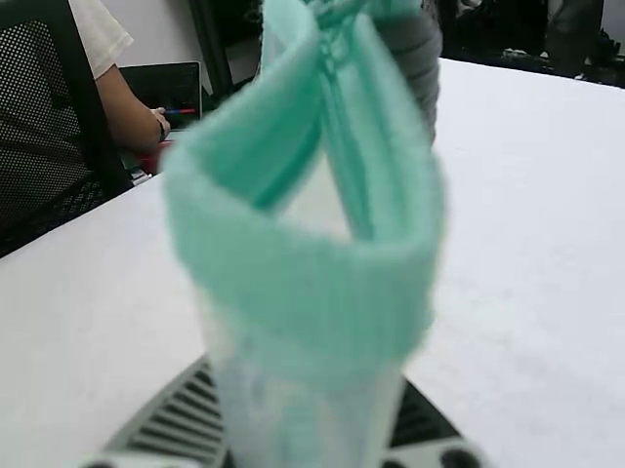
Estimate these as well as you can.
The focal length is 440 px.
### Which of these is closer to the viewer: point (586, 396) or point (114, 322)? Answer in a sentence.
Depth-wise, of point (586, 396) and point (114, 322), the nearer is point (586, 396).

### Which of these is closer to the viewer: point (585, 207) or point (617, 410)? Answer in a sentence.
Depth-wise, of point (585, 207) and point (617, 410), the nearer is point (617, 410).

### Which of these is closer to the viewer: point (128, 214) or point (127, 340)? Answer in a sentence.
Depth-wise, of point (128, 214) and point (127, 340), the nearer is point (127, 340).

